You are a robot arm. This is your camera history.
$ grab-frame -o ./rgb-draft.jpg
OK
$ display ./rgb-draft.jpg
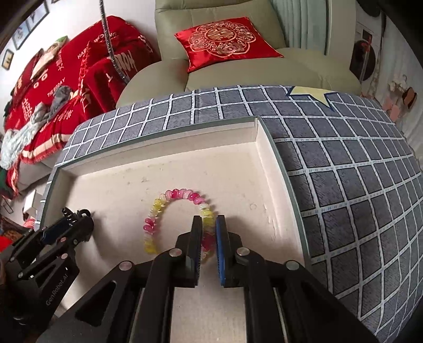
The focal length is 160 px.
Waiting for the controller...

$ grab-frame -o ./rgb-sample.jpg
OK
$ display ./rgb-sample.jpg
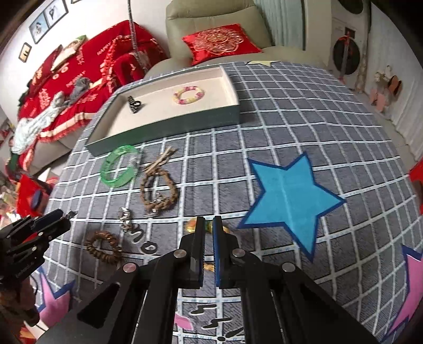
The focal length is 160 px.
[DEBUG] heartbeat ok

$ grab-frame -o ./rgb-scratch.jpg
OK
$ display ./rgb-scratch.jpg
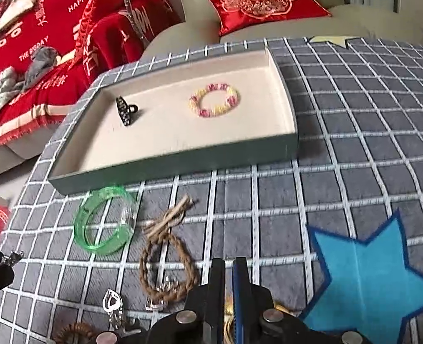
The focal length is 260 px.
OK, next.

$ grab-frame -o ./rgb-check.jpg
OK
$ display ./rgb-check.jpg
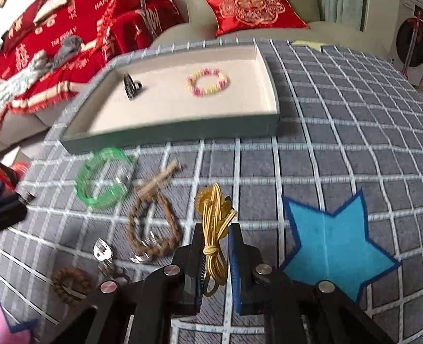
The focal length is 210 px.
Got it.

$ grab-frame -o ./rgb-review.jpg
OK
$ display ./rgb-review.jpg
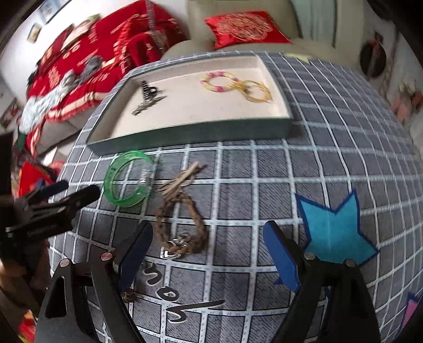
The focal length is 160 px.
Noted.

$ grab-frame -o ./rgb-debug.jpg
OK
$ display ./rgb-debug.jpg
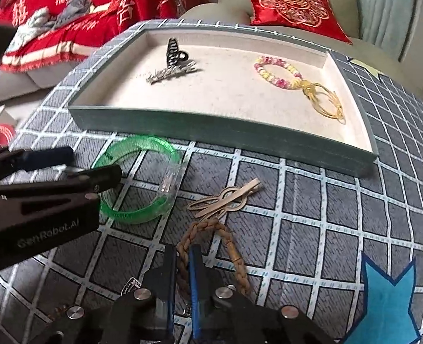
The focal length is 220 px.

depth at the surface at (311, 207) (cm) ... 15.7
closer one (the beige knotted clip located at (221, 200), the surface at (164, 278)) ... surface at (164, 278)
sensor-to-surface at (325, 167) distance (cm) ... 17.6
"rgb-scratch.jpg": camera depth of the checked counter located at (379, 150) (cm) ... 22.3
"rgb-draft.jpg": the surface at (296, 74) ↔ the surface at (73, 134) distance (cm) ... 69.1
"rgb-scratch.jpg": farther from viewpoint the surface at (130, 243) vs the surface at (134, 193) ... surface at (134, 193)
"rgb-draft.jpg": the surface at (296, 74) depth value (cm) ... 41.2
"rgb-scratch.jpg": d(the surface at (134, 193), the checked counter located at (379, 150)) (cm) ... 26.2
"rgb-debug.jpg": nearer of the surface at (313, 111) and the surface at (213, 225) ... surface at (213, 225)
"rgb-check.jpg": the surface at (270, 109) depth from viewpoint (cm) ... 23.9
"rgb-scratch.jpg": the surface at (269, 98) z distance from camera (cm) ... 31.5
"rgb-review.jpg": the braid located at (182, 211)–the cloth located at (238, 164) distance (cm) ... 7.8
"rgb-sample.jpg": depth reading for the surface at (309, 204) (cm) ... 15.6
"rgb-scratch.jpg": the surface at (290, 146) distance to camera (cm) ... 22.6
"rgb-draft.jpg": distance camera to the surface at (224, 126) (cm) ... 15.3
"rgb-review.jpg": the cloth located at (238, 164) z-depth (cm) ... 17.4
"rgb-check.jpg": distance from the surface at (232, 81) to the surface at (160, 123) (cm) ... 14.9
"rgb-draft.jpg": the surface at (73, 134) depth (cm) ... 27.6
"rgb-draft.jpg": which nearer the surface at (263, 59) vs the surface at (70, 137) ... surface at (70, 137)
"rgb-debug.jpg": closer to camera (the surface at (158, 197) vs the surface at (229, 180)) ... surface at (158, 197)
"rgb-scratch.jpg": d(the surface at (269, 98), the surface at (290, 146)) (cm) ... 11.3
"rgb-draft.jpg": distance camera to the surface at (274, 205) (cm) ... 13.1
